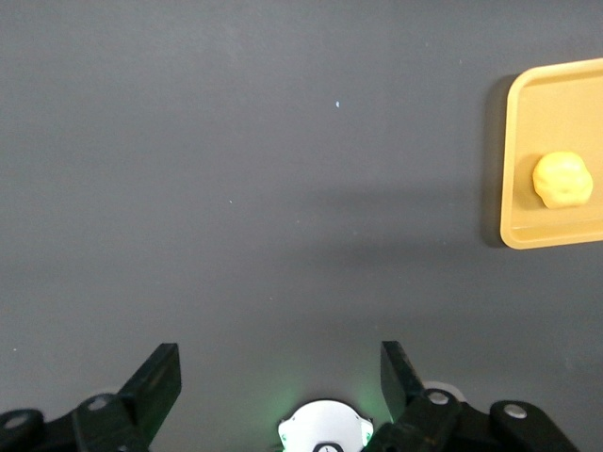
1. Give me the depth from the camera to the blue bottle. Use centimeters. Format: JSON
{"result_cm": null}
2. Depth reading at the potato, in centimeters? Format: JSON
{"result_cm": 51.9}
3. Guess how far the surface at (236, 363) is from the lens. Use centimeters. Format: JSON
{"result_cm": 69.0}
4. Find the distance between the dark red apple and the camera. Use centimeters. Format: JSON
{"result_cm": null}
